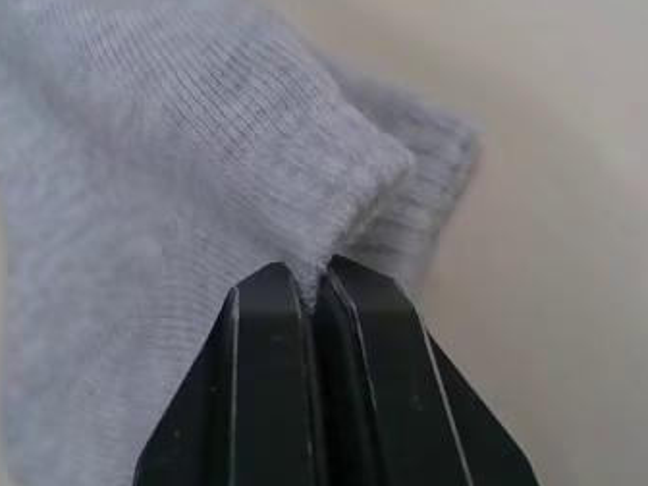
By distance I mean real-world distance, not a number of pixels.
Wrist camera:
Q1. What is the direct line distance between the spot at pixel column 490, row 473 and the spot at pixel column 31, row 186?
A1. 4.6 inches

Q2. How far away from the viewer does the spot at pixel column 490, row 473 sit?
A2. It's 2.5 inches away.

Q3. Which is nearer to us in this shot, the spot at pixel column 56, row 373 or the spot at pixel column 224, row 201?
A3. It's the spot at pixel column 224, row 201.

